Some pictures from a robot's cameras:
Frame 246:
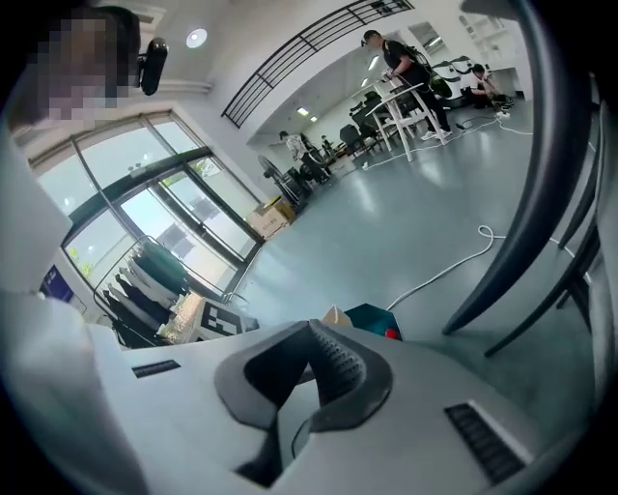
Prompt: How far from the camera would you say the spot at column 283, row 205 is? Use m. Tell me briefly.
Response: Maybe 2.85 meters.

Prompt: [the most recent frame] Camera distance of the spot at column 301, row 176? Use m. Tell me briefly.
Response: 3.78 meters from the camera.

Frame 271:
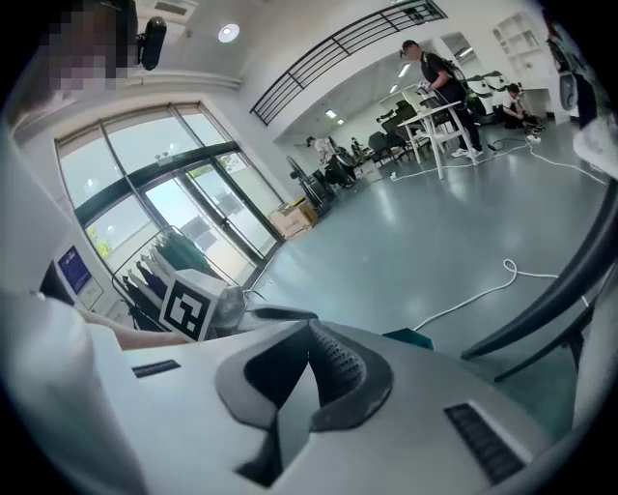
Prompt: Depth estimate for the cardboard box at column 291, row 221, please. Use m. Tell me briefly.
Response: Roughly 2.87 meters.

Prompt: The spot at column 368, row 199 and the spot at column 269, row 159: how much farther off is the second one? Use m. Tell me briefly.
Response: Estimated 1.19 meters.

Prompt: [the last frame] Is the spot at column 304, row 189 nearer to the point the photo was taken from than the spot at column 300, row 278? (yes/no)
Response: No

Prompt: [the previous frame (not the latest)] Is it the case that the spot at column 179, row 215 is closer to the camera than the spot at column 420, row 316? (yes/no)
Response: No

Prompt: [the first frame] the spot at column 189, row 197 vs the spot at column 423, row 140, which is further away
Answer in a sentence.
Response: The more distant is the spot at column 189, row 197.

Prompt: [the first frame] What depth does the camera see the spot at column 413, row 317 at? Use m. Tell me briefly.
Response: Roughly 0.50 meters.

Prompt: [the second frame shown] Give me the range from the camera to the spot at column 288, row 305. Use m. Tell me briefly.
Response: Approximately 1.37 meters.

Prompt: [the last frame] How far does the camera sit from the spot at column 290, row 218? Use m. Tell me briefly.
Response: 2.83 meters from the camera.

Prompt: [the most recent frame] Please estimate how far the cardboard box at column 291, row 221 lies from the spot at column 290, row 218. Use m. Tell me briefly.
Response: Somewhere around 0.08 meters.

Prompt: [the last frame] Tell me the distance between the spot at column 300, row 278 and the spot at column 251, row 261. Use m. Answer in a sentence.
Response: It comes to 1.30 meters.

